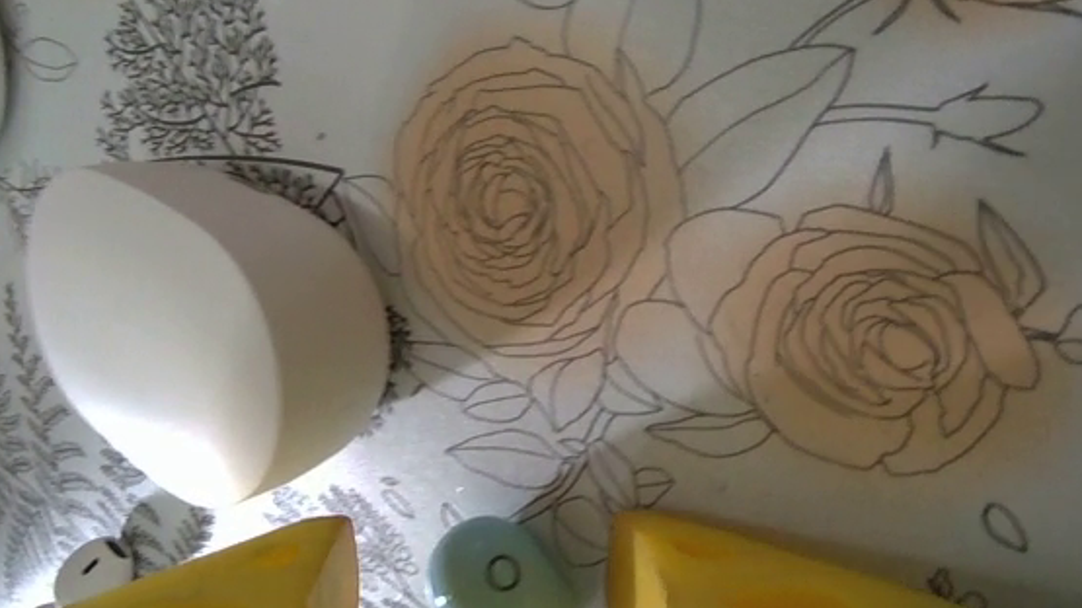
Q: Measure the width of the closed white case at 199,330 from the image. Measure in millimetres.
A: 57 millimetres or so.
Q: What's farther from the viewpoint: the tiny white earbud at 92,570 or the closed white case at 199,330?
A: The tiny white earbud lies farther out.
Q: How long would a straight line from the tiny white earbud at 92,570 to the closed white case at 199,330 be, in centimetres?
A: I'd say 9.9 centimetres.
